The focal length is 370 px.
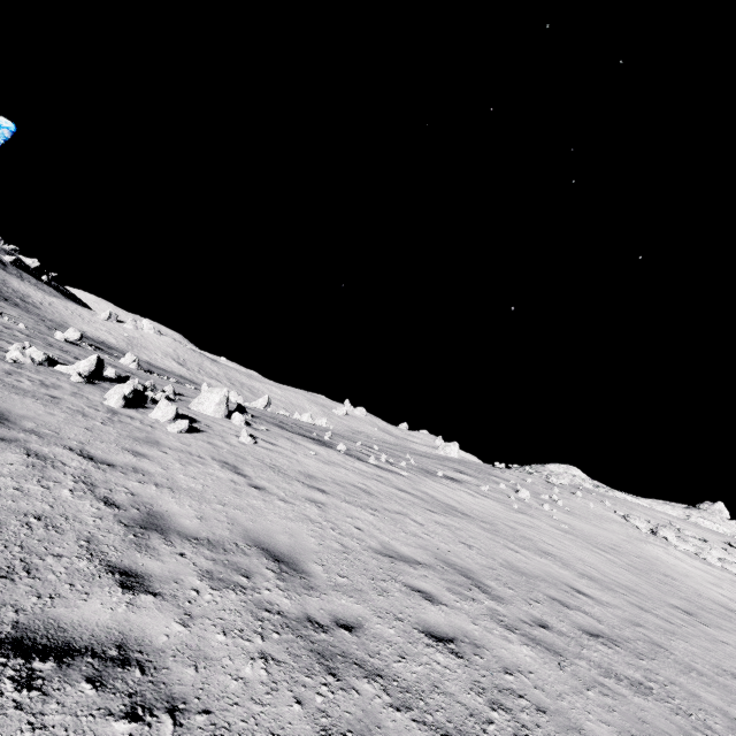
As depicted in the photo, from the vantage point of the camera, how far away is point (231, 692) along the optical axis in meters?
2.79

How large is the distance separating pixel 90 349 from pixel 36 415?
3006 centimetres

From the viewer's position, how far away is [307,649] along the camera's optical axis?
3566mm

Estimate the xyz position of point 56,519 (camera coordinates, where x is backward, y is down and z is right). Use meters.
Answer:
(-4.13, 1.70, -3.49)

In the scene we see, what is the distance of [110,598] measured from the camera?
326 cm

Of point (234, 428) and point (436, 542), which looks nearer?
point (436, 542)

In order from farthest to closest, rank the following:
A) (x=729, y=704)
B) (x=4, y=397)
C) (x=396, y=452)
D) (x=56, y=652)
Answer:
1. (x=396, y=452)
2. (x=4, y=397)
3. (x=729, y=704)
4. (x=56, y=652)

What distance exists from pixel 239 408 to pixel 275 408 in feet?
179

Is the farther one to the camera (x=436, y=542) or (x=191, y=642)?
(x=436, y=542)

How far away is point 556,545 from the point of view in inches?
524

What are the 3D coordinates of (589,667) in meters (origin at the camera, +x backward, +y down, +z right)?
(-5.50, 4.47, 3.31)

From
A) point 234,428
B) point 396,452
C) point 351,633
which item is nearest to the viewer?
point 351,633

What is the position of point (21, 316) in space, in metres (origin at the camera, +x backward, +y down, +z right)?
(-34.34, -4.78, -32.36)

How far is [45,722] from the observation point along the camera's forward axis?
214 cm

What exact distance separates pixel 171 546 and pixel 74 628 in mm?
1620

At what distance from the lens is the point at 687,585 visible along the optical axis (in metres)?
15.1

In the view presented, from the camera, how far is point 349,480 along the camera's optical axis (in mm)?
11492

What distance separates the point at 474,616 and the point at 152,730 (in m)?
4.73

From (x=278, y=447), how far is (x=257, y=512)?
6.15 meters

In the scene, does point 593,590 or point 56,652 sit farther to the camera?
point 593,590

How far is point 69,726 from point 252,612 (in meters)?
1.77

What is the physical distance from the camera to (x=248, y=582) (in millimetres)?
4301

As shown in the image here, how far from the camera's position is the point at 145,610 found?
10.8ft
